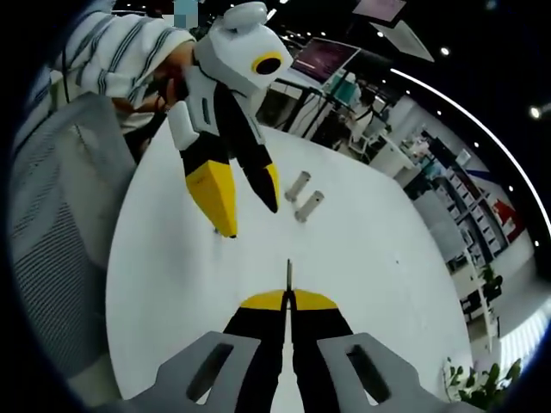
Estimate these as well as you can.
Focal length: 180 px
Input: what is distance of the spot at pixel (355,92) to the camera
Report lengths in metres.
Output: The estimated depth of the spot at pixel (355,92) from the camera is 1.476m.
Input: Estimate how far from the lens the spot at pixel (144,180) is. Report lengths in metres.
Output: The distance between the lens and the spot at pixel (144,180) is 0.227m.
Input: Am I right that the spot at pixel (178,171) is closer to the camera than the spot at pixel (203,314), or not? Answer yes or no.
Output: no
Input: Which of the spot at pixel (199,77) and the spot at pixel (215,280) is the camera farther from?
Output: Of the spot at pixel (199,77) and the spot at pixel (215,280), the one farther from the camera is the spot at pixel (215,280).
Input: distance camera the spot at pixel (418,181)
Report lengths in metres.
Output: The z-distance from the camera to the spot at pixel (418,181) is 3.165m.
